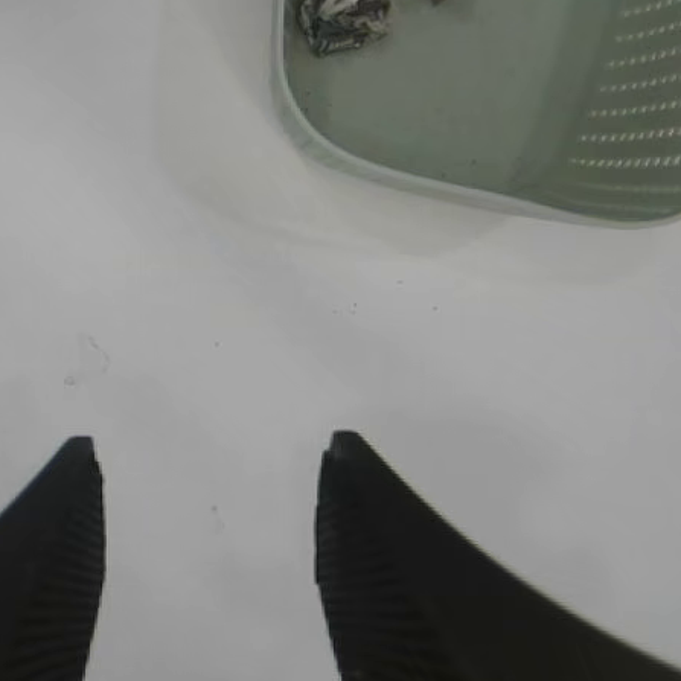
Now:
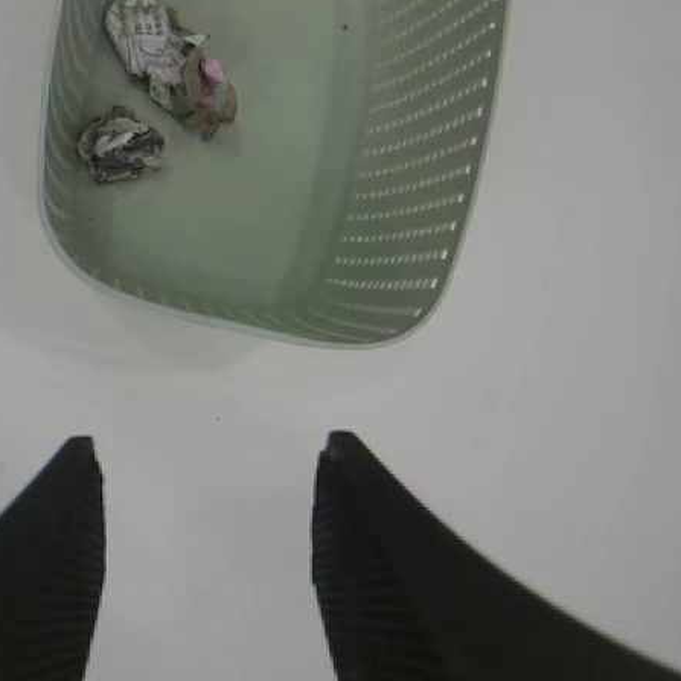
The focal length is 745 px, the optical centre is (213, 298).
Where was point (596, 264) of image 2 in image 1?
out of view
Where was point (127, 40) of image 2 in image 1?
out of view
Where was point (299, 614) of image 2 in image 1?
[512, 513]
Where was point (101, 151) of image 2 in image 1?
[327, 14]
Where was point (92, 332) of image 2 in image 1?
[305, 214]
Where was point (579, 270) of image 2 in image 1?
out of view
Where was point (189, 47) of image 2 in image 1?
out of view
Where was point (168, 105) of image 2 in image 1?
out of view
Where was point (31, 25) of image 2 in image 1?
out of view
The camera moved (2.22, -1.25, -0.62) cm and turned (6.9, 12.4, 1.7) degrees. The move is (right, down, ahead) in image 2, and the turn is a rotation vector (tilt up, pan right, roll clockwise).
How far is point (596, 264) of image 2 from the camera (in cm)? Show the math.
In image 1: out of view, so can't triangulate
Depth ≈ 39.0 cm
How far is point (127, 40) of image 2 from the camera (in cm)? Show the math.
In image 1: out of view, so can't triangulate
Depth ≈ 32.5 cm
